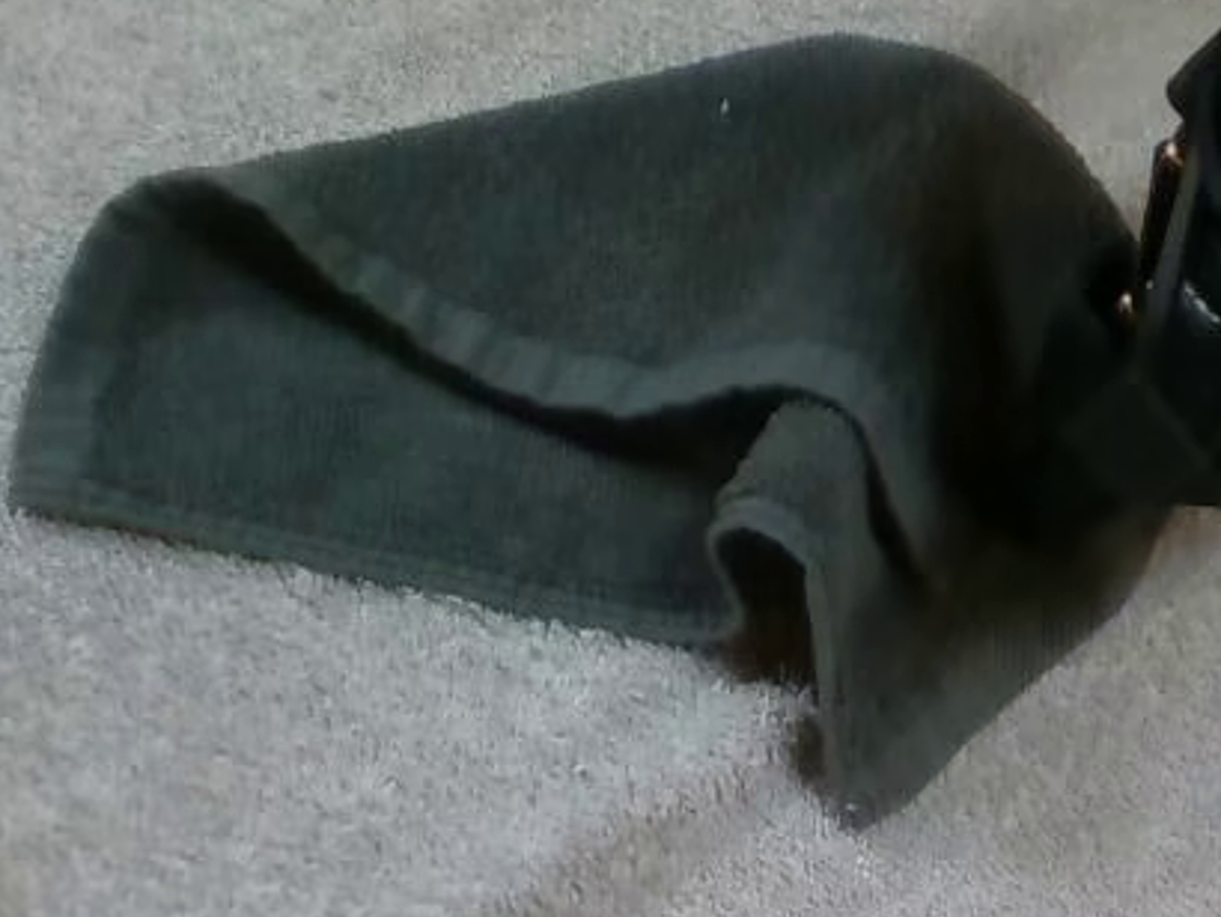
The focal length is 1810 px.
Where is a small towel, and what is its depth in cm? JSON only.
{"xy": [701, 355], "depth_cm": 36.8}
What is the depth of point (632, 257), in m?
0.377
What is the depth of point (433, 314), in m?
0.373
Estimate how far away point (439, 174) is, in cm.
38.0
